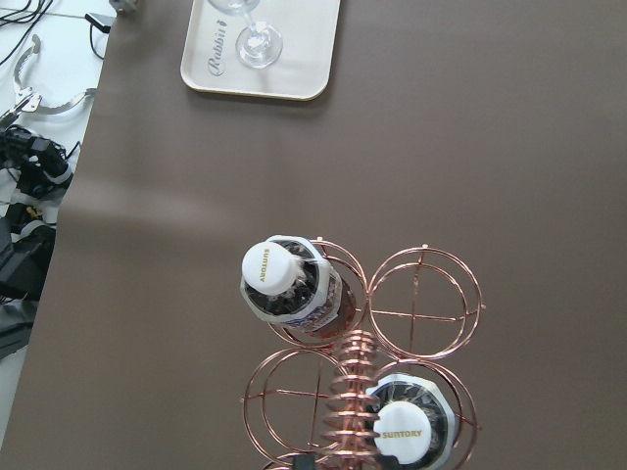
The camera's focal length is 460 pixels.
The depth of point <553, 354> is 0.573 m.
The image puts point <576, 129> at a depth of 0.603 m.
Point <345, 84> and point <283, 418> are 0.467 m apart.
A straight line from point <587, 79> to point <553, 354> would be 0.368 m long.
